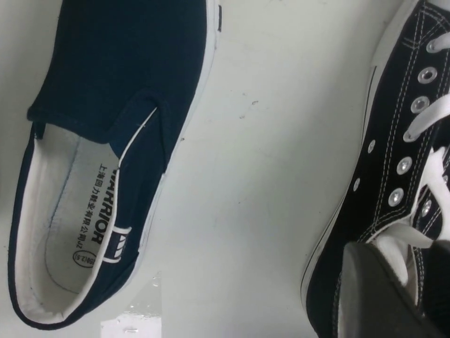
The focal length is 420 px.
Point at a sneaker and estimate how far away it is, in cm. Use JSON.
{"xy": [110, 111], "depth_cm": 22.7}
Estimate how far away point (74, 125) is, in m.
0.209
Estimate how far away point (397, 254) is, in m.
0.252
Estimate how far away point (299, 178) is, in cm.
30.6
